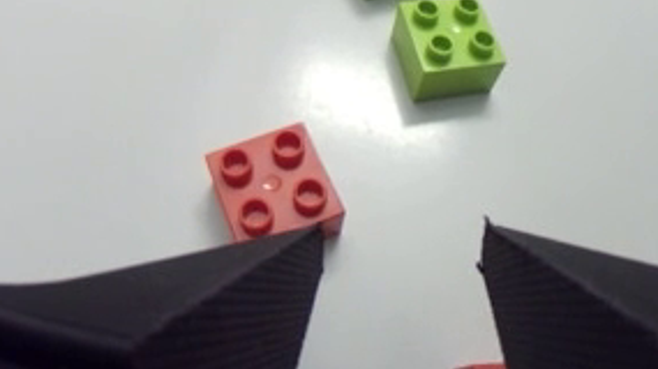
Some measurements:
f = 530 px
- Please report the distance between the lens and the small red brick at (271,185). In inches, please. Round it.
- 6 inches
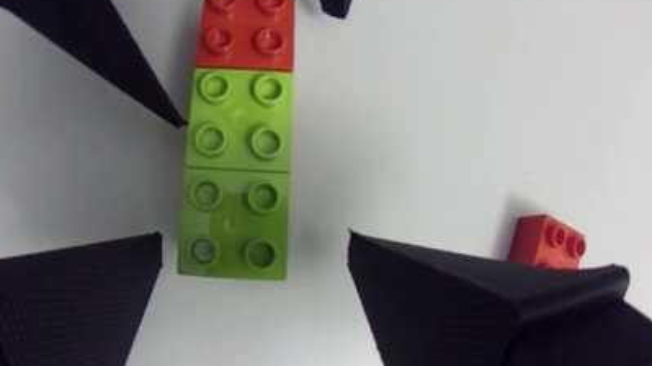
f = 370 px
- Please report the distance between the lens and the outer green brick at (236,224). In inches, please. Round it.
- 4 inches
